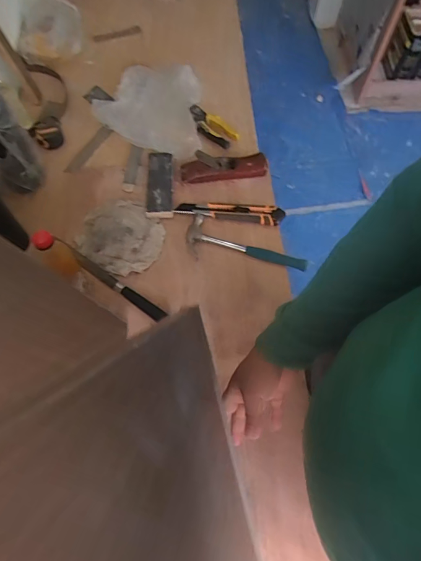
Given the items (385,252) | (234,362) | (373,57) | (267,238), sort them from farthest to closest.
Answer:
(373,57), (267,238), (234,362), (385,252)

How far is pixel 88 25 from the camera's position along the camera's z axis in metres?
1.251

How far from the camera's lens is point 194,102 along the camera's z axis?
971 mm

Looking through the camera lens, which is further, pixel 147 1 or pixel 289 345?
pixel 147 1

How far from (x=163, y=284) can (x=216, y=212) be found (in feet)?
0.643

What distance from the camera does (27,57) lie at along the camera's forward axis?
1033mm

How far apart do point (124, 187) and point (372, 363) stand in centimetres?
72.3

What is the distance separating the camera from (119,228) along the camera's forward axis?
0.810 m

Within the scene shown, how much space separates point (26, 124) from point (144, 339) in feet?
3.021

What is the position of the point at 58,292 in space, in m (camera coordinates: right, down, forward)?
(-0.206, 0.016, 0.523)

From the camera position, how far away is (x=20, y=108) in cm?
93.0

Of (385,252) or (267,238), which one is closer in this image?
(385,252)

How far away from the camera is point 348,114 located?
174.7 cm

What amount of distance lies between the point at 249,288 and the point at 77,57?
0.816 meters

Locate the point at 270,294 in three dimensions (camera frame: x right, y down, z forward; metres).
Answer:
(0.119, 0.028, 0.766)

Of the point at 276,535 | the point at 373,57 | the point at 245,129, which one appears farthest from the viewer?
the point at 373,57

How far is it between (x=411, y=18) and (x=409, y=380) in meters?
1.805

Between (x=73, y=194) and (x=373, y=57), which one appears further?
(x=373, y=57)

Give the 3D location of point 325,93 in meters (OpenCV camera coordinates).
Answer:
(0.522, -0.848, 1.757)

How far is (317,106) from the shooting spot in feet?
5.729

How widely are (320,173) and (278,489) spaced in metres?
1.327

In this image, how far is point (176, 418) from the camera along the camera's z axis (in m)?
0.285

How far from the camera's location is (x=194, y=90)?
97.9 cm
